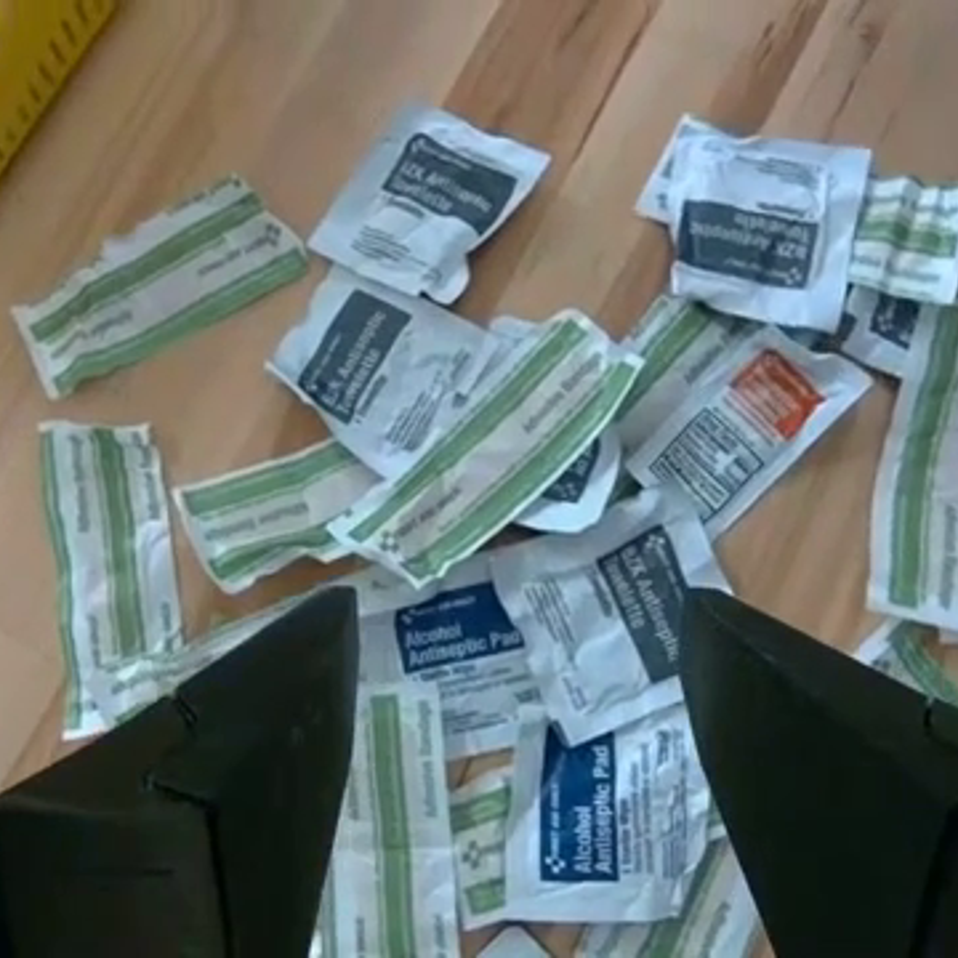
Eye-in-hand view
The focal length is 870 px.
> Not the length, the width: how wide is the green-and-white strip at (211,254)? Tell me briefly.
The green-and-white strip at (211,254) is approximately 34 millimetres in width.
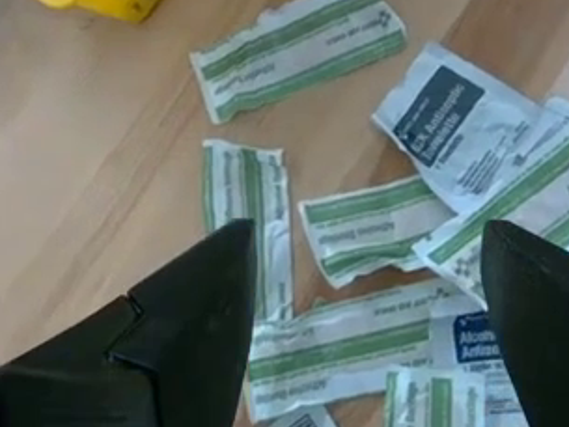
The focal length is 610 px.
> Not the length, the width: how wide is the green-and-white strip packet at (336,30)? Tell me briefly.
The green-and-white strip packet at (336,30) is approximately 35 millimetres in width.
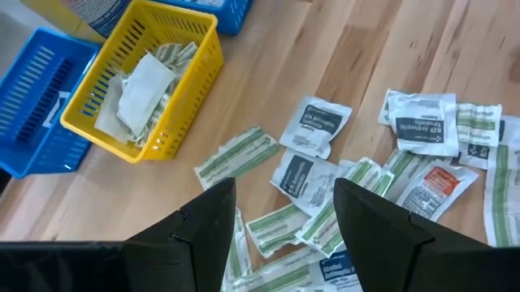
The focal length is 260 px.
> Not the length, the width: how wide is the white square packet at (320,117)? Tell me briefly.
The white square packet at (320,117) is approximately 45 millimetres in width.
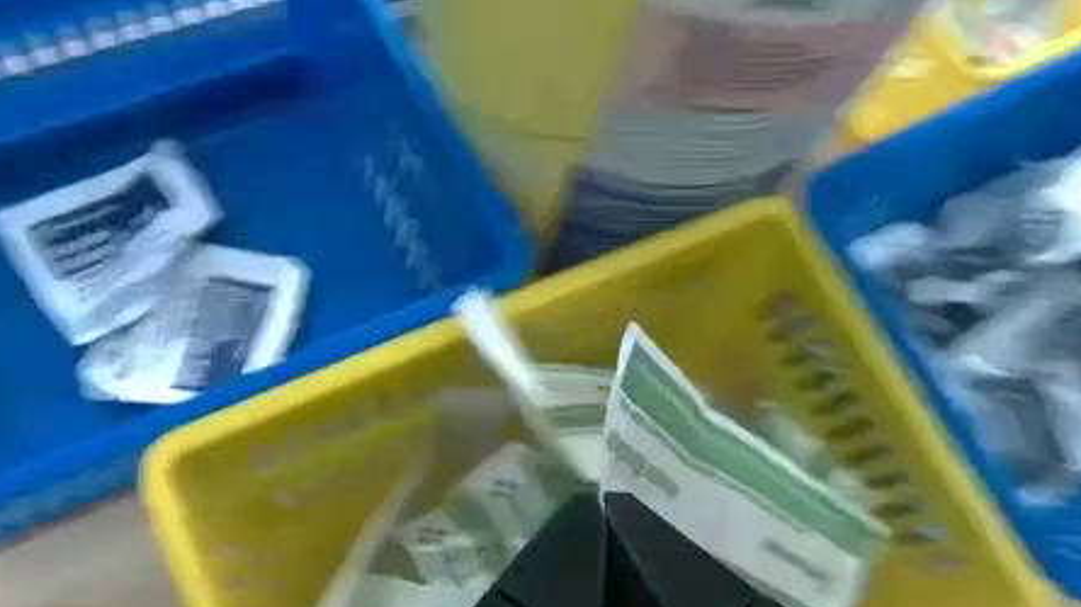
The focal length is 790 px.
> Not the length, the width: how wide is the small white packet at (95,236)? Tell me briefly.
The small white packet at (95,236) is approximately 53 millimetres in width.
